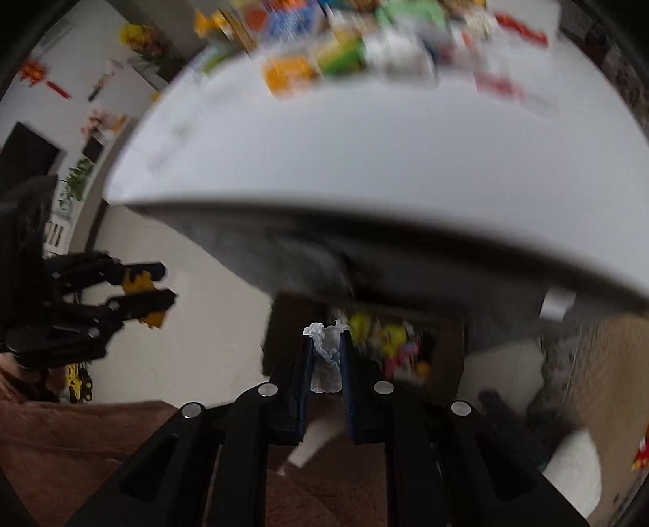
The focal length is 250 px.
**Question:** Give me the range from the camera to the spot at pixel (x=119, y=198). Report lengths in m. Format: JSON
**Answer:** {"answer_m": 0.216}

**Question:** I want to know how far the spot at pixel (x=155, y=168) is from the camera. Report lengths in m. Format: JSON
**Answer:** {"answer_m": 0.200}

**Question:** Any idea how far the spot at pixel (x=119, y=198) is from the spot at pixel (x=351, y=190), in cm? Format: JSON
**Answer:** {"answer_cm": 28.8}

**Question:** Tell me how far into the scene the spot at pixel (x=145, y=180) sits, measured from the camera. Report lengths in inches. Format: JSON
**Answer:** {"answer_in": 7.9}

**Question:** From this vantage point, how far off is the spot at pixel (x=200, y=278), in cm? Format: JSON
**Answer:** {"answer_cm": 107.2}

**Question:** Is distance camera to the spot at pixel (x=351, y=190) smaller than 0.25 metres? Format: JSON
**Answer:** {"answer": true}

